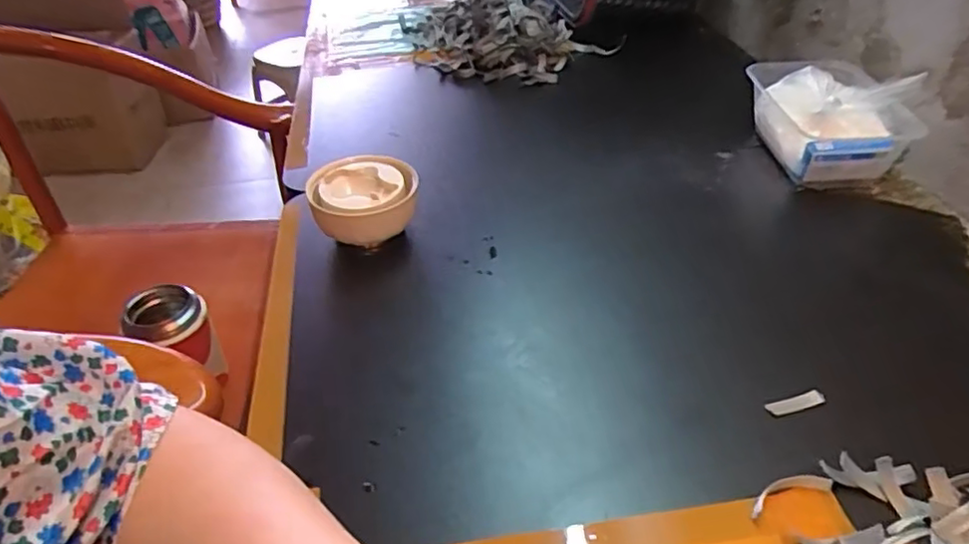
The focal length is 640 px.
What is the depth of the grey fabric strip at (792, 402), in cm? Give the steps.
Opposite edges: (768, 412), (823, 395)
True span ≈ 3.6 cm
Span in the image = √((823 - 768)² + (412 - 395)²) = 58 px
Distance from the camera = focal length × true span / span in the image = 640 × 3.6 / 58 = 39.7 cm
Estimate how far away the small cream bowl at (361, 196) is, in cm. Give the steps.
Opposite edges: (304, 191), (418, 191)
True span ≈ 9.8 cm
Span in the image = 418 - 304 = 114 px
Distance from the camera = focal length × true span / span in the image = 640 × 9.8 / 114 = 55.0 cm
